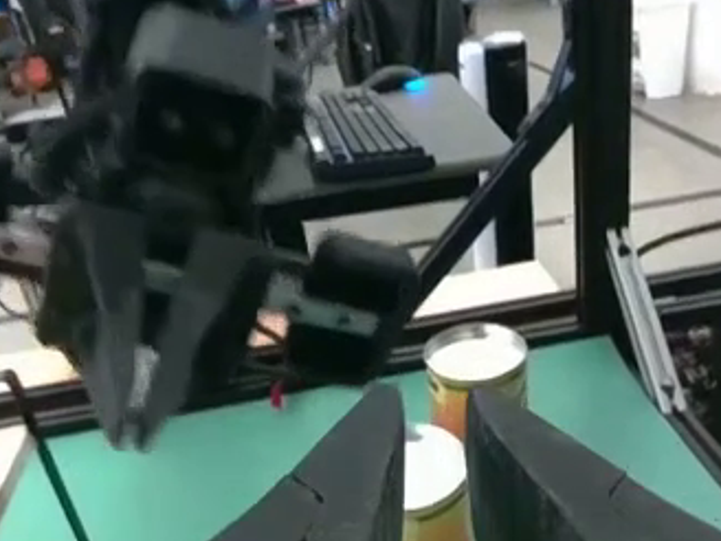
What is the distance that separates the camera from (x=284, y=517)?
6.4cm

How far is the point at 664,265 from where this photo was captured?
2.362 feet

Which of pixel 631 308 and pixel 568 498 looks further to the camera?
pixel 631 308

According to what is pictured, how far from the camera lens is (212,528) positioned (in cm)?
49.1

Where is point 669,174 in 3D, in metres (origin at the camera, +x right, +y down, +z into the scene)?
(1.477, -0.456, 3.395)

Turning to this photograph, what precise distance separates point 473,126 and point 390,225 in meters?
1.863

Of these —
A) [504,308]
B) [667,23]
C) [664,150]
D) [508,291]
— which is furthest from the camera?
[667,23]

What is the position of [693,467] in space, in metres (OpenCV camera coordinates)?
(0.227, 0.134, 0.477)

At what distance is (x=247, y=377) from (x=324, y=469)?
57.8 centimetres

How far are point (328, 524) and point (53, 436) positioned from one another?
24.61 inches

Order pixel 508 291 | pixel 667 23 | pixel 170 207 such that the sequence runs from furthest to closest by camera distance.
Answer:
pixel 667 23 → pixel 508 291 → pixel 170 207

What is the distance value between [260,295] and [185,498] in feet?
1.074

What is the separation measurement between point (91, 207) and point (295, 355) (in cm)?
9.8

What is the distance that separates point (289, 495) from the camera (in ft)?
0.227

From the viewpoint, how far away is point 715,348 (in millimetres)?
642

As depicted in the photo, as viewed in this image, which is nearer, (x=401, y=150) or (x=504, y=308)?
(x=504, y=308)

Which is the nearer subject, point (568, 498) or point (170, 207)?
point (568, 498)

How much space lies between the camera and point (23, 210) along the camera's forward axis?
0.816 ft

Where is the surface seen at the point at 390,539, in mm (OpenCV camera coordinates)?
(3, 29, 77)

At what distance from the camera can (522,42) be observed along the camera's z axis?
71.82 inches

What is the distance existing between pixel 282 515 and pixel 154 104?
196 mm

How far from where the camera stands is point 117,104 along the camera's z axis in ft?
0.775

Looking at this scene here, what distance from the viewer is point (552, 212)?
296.2cm
